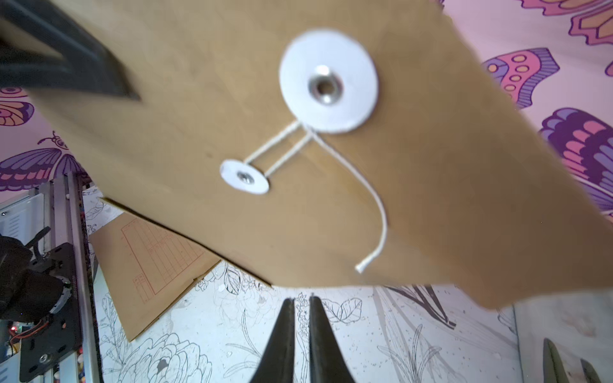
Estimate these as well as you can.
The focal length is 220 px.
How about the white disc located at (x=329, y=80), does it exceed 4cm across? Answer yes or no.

no

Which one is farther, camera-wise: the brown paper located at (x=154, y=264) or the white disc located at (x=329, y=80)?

the brown paper

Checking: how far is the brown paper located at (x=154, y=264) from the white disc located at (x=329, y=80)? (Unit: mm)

roughly 458mm

